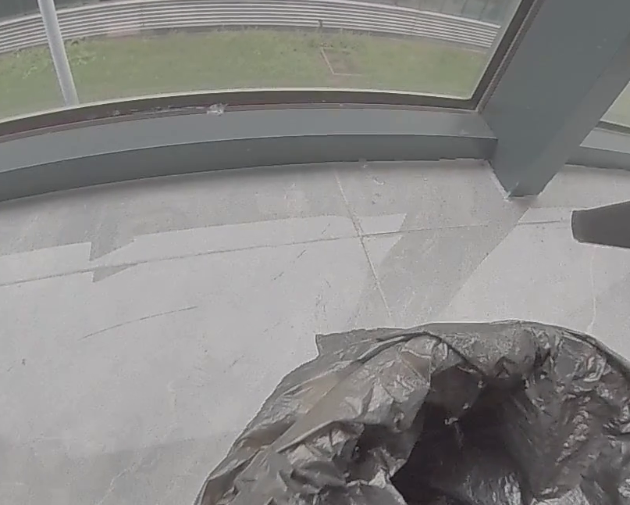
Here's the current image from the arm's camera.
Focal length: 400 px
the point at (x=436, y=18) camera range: 19.7 inches
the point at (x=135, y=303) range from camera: 14.3 inches
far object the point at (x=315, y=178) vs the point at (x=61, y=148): The point at (x=315, y=178)
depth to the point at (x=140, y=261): 15.4 inches
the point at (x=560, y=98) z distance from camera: 17.6 inches
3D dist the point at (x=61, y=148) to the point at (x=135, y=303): 8.1 inches
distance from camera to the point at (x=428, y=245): 18.9 inches
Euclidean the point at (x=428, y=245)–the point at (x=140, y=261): 12.8 inches
